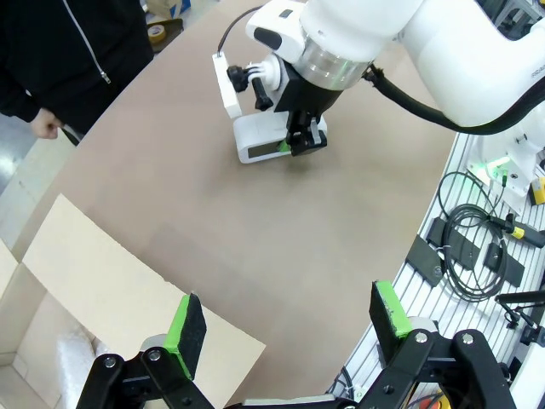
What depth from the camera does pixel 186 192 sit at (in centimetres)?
48.1

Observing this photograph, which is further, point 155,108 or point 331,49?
point 155,108

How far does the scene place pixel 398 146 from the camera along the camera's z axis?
525mm

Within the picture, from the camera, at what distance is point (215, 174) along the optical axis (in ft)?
1.614

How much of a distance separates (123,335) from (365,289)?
358 millimetres

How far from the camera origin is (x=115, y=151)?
49.1cm

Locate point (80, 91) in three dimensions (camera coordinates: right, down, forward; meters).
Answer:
(-0.412, -0.250, 0.546)

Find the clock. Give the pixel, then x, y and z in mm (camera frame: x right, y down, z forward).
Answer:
(260,141), at (-15, -94, 432)

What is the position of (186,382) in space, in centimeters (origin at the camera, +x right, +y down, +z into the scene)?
(-2.6, 5.4, 8.3)

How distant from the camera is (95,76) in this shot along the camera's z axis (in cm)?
54.7

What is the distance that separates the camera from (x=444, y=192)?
0.667m

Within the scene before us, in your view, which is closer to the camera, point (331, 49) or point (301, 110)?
point (331, 49)

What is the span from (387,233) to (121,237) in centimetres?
43.5

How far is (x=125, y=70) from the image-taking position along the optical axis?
616mm

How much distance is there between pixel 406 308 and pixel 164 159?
567 mm

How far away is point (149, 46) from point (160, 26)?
124.5 cm

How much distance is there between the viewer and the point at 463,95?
0.695 ft

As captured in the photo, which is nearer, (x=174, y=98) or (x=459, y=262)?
(x=174, y=98)
